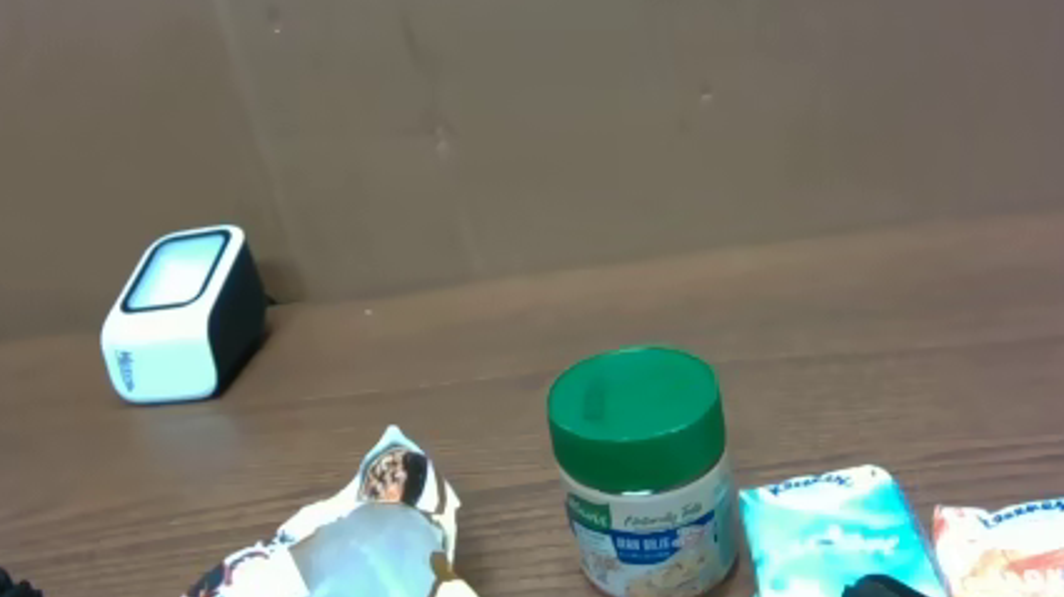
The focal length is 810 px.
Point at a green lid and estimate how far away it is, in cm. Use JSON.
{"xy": [635, 403], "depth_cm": 30.0}
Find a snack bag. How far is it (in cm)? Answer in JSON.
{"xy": [1050, 570], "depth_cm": 23.2}
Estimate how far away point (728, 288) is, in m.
0.544
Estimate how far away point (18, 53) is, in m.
0.658
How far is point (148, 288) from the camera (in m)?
0.598
